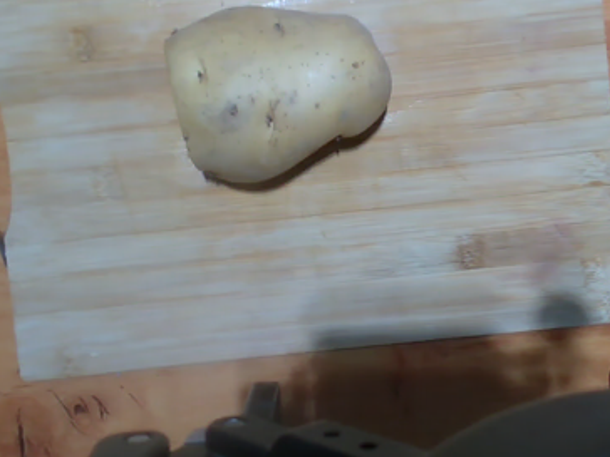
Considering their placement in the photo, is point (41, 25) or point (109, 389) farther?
point (109, 389)

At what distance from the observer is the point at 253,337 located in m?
0.42

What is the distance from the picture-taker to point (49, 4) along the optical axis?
0.41 metres

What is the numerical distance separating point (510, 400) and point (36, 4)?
0.34m

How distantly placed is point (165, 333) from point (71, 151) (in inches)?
4.38

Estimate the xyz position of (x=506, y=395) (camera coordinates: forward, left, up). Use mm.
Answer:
(429, -113, -94)

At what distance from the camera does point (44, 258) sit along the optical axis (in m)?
0.41

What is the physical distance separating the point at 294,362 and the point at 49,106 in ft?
0.64

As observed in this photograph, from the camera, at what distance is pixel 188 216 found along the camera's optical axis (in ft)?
1.35

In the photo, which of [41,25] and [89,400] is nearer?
[41,25]

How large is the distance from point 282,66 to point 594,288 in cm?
20.9

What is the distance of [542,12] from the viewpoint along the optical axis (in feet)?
1.33

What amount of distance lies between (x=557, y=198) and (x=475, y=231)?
0.05 m

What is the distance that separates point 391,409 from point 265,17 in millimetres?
225

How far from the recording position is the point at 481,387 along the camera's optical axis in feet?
1.41

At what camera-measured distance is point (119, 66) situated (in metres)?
0.41

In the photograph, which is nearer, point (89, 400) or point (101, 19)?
point (101, 19)

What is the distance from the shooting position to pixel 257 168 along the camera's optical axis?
0.36m

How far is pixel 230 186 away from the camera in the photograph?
410 mm

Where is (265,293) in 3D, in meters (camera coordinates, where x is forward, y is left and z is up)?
(0.414, 0.021, -0.036)

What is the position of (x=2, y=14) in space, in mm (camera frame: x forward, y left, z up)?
(406, 162, 115)
